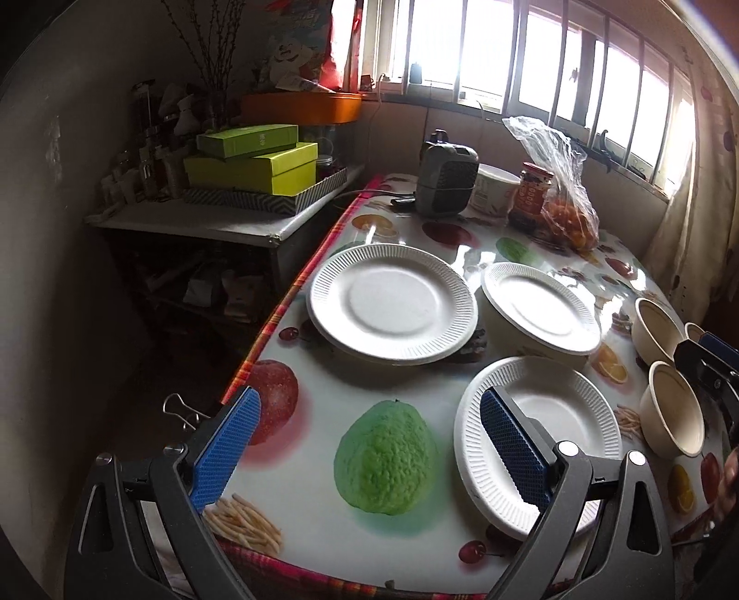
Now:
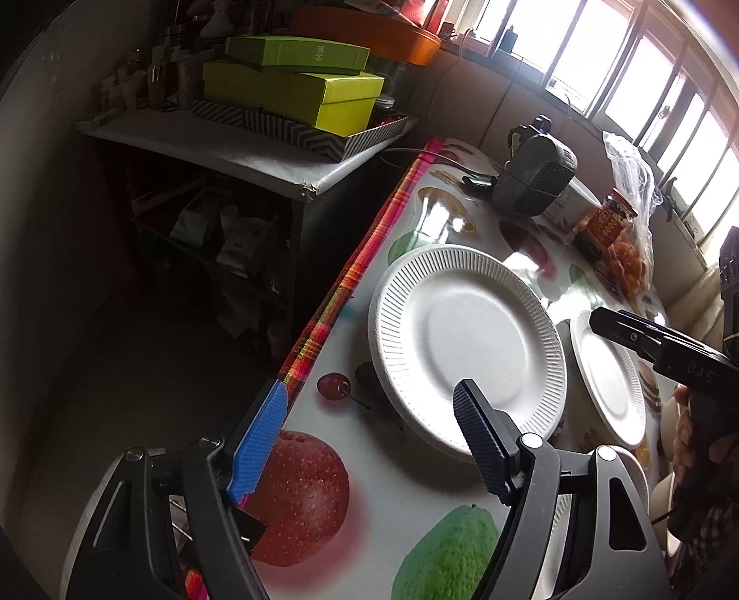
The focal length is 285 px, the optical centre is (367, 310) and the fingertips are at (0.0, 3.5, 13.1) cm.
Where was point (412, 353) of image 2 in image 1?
[338, 309]
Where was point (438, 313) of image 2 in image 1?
[358, 285]
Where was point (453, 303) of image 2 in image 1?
[370, 278]
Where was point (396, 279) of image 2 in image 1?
[325, 270]
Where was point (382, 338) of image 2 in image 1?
[314, 304]
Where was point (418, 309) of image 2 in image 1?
[342, 285]
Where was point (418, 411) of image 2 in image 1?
[344, 340]
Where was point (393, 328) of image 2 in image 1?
[322, 296]
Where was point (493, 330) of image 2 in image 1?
[405, 289]
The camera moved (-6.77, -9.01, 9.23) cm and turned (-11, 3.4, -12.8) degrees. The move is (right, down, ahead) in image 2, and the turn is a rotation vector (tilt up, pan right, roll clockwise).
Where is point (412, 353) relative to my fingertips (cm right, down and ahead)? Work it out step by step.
Match in image 1: (338, 309)
Lens distortion: small
Without the rotation = (338, 309) rotated by (11, -3.4, 12.8) degrees = (327, 245)
Shift in y = 245 − 353 = -108 px
Pixels from centre = 245 − 310 = -65 px
Depth = (focal length × move down − pixels from centre × move ahead) / shift = (285 × (-9.01) − (-65) × 9.23) / (-108) = (-2567.85 − (-599.95)) / (-108) = -1967.9 / (-108) = 18.2 cm
Right of the camera = (x − centre x) × depth / focal length = (412 − 367) × 18.2 / 285 = 2.9 cm
Down from the camera = (y − centre y) × depth / focal length = (353 − 310) × 18.2 / 285 = 2.7 cm
From the fingertips = (right, down, depth) − fingertips = (2.9, 2.7, 18.2) − (0.0, 3.5, 13.1) = (2.9, -0.8, 5.1) cm
If I closed now, would that point be between the fingertips? no
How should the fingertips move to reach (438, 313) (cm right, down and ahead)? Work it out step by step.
Match in image 1: (358, 285)
Lens distortion: small
Without the rotation = (358, 285) rotated by (11, -3.4, 12.8) degrees = (353, 225)
Shift in y = 225 − 313 = -88 px
Pixels from centre = 225 − 310 = -85 px
Depth = (focal length × move down − pixels from centre × move ahead) / shift = (285 × (-9.01) − (-85) × 9.23) / (-88) = (-2567.85 − (-784.55)) / (-88) = -1783.3 / (-88) = 20.3 cm
Right of the camera ≈ 5.2 cm
Down from the camera ≈ 0.2 cm
From the fingertips = (right, down, depth) − fingertips = (5.2, 0.2, 20.3) − (0.0, 3.5, 13.1) = (5.2, -3.3, 7.2) cm
If I closed now, would that point be between the fingertips? no
